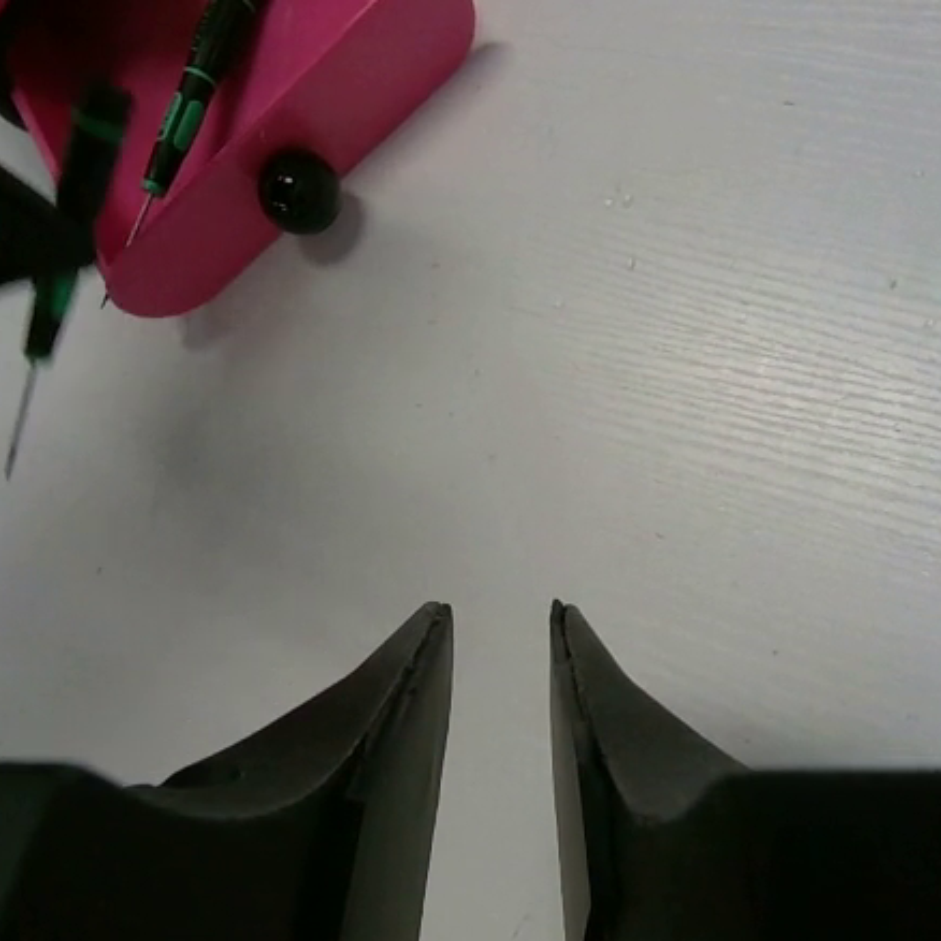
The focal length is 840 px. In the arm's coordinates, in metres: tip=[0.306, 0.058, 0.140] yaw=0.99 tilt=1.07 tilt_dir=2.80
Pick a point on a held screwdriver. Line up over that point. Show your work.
Held screwdriver: pixel (52, 323)
Going straight down, the gripper lands at: (676, 631)
Offset right in the image: about -0.182 m
Offset up in the image: about 0.097 m
Image right, in the arm's axes = (cos(yaw), sin(yaw)) = (cos(0.99), sin(0.99)) = (0.549, 0.836)
Image up, in the arm's axes = (-sin(yaw), cos(yaw)) = (-0.836, 0.549)
Move = offset right * image right + offset up * image up = -0.182 * (0.549, 0.836) + 0.097 * (-0.836, 0.549) = (-0.181, -0.099) m
New position = tip + move = (0.306, 0.058) + (-0.181, -0.099) = (0.125, -0.041) m
Length of the move = sqrt((-0.181)^2 + (-0.099)^2) = 0.206 m
Lined up before the move (within 0.02 m)? 0.206 >= 0.02, so no
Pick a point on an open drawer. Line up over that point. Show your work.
Open drawer: pixel (310, 106)
Going straight down, the gripper lands at: (676, 631)
Offset right in the image: about -0.115 m
Offset up in the image: about 0.181 m
Image right, in the arm's axes = (cos(yaw), sin(yaw)) = (cos(0.99), sin(0.99)) = (0.549, 0.836)
Image up, in the arm's axes = (-sin(yaw), cos(yaw)) = (-0.836, 0.549)
Move = offset right * image right + offset up * image up = -0.115 * (0.549, 0.836) + 0.181 * (-0.836, 0.549) = (-0.214, 0.003) m
New position = tip + move = (0.306, 0.058) + (-0.214, 0.003) = (0.092, 0.061) m
Length of the move = sqrt((-0.214)^2 + 0.003^2) = 0.214 m
Lined up before the move (within 0.02 m)? 0.214 >= 0.02, so no
